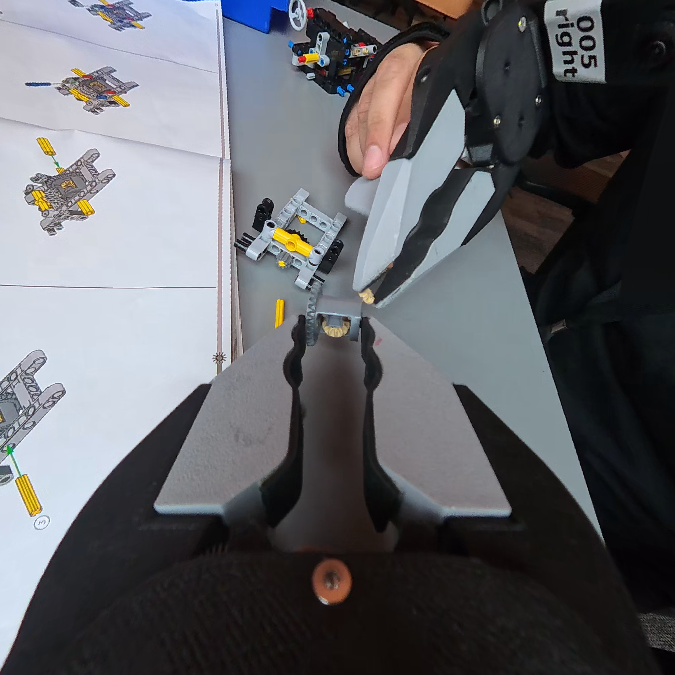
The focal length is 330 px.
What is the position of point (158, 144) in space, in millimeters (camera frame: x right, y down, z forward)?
(-126, -134, 237)

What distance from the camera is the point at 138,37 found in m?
0.300

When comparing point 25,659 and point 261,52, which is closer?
point 25,659

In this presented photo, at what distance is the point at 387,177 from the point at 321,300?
0.073 meters

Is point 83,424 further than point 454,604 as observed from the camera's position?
Yes

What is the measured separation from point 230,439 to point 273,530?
8.5 cm

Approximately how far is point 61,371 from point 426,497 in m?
0.161

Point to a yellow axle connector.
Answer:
(279, 312)

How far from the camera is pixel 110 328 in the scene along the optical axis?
0.525 ft

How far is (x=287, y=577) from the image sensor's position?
48 millimetres

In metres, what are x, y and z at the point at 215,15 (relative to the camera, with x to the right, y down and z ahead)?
(-0.128, -0.333, 0.360)

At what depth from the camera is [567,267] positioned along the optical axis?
1.111 ft

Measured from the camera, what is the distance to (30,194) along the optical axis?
182 mm

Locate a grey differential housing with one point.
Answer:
(336, 312)

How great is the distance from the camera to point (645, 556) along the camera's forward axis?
0.948 ft

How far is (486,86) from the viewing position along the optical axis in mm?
168

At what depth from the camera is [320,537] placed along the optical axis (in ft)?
0.473

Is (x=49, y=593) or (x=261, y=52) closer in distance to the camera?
(x=49, y=593)

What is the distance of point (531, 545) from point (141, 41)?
1.410ft
